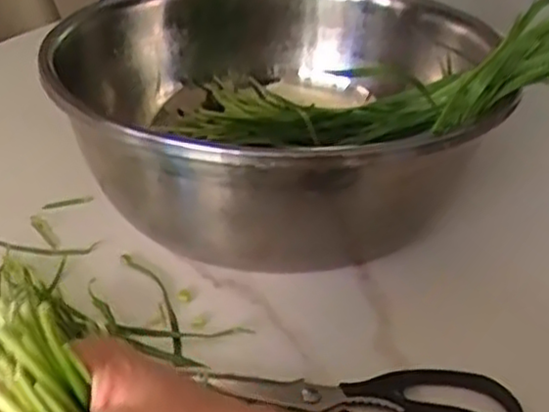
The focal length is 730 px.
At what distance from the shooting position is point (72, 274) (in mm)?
508

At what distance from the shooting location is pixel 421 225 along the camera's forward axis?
1.918 feet

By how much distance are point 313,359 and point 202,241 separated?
127mm

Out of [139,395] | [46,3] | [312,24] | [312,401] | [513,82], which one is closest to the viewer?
[139,395]

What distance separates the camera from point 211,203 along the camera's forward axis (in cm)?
49.2

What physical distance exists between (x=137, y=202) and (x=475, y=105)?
0.243m

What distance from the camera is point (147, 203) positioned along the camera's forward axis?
52.3 centimetres

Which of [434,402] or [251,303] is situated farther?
[251,303]

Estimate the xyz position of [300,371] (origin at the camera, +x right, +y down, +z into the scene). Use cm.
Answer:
(1.6, 10.3, 45.2)

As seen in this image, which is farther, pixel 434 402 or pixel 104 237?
pixel 104 237

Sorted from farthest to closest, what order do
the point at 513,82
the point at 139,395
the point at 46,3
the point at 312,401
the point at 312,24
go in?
the point at 46,3 > the point at 312,24 > the point at 513,82 > the point at 312,401 > the point at 139,395

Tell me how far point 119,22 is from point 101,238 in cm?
17.0

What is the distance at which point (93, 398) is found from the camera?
0.273 meters

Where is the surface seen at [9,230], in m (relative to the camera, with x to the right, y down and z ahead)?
(-0.208, 0.019, 0.564)

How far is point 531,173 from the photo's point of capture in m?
0.785

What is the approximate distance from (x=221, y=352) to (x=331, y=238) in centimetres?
13.0

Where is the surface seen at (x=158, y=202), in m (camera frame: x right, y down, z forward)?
(-0.083, -0.003, 0.517)

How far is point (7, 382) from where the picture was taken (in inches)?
10.44

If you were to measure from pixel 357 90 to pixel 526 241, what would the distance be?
0.387 metres

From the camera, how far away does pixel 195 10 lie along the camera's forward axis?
2.125 feet

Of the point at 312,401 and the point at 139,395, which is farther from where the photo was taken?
the point at 312,401

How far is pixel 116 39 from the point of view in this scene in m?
0.579
